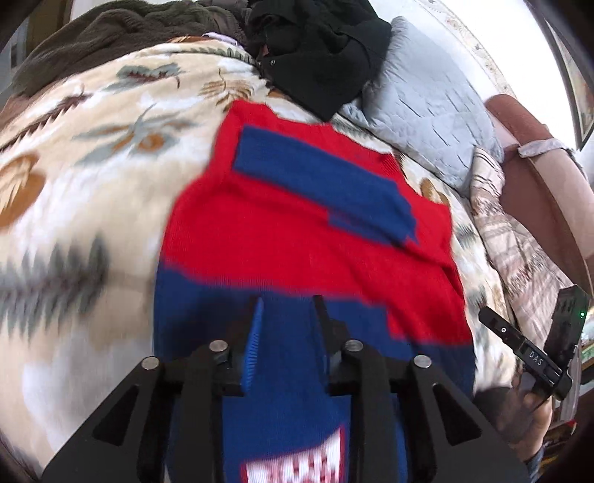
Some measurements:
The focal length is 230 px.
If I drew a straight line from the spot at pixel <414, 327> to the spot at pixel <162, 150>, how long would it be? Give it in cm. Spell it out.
thirty centimetres
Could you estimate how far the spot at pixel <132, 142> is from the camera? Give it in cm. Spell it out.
eighteen centimetres
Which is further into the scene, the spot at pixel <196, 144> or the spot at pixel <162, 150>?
the spot at pixel <196, 144>
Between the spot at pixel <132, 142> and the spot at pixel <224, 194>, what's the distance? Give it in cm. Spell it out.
thirteen centimetres
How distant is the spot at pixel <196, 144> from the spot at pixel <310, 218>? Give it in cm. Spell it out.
fourteen centimetres
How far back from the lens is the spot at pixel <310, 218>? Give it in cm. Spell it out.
twenty-one centimetres
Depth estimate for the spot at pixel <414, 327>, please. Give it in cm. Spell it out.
nineteen centimetres
